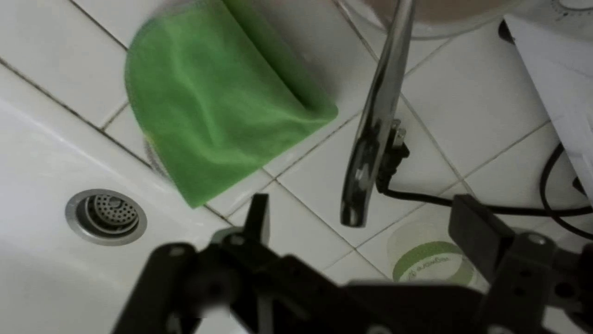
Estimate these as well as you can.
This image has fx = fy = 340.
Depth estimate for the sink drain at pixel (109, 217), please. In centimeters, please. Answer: 50.8
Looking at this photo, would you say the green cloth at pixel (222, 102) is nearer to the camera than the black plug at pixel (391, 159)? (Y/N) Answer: Y
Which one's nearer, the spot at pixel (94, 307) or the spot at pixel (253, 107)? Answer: spot at pixel (253, 107)
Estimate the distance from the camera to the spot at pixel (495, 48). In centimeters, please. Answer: 23.0
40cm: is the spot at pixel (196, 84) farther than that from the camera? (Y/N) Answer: N
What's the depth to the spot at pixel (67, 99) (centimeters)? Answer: 21.4
